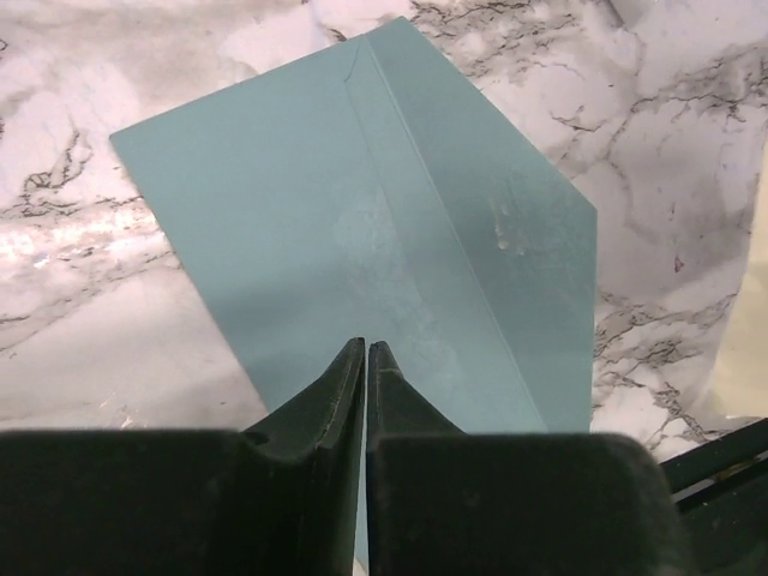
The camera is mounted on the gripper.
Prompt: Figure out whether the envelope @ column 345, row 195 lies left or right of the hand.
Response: Left

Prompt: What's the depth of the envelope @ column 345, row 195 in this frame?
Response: 8 in

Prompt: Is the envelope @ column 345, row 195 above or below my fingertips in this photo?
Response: Above

